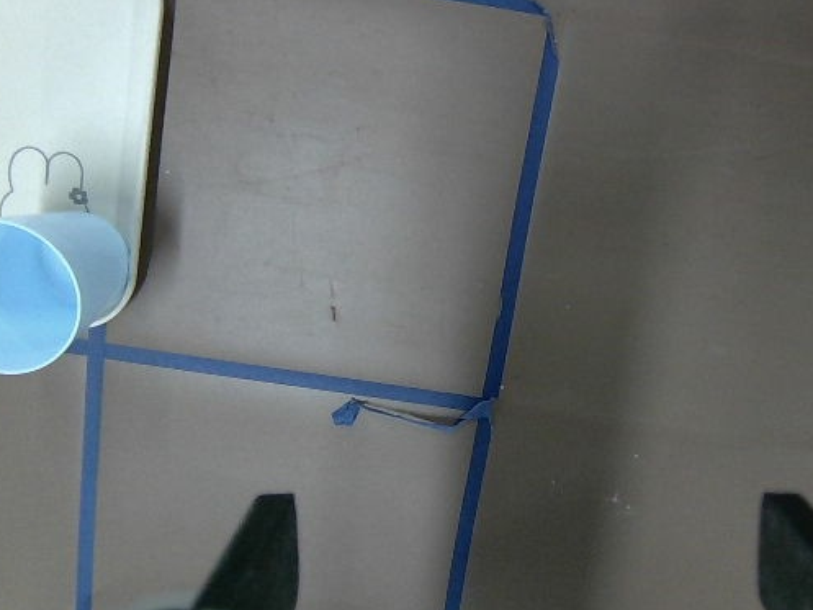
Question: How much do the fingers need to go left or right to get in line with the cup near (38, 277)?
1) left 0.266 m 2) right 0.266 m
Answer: 1

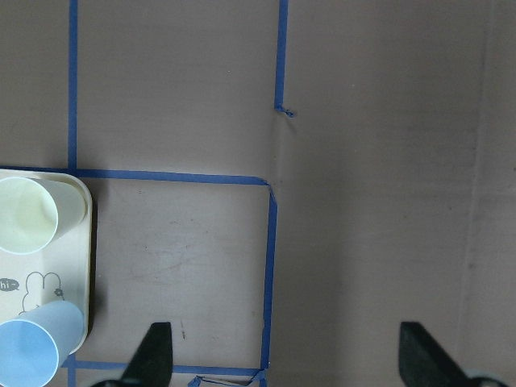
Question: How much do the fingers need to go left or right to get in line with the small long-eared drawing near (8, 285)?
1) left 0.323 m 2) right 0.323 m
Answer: 1

